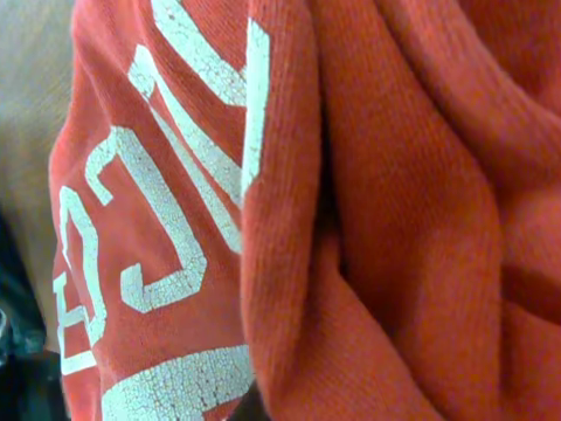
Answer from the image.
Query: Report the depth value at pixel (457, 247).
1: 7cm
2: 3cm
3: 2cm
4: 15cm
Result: 1
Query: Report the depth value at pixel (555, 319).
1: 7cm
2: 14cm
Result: 1
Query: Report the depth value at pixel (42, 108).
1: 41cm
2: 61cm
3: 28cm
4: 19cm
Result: 3
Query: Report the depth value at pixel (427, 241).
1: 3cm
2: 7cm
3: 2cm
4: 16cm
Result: 2
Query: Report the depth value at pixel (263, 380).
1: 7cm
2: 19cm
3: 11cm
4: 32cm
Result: 1
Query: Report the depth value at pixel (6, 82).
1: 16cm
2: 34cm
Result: 2
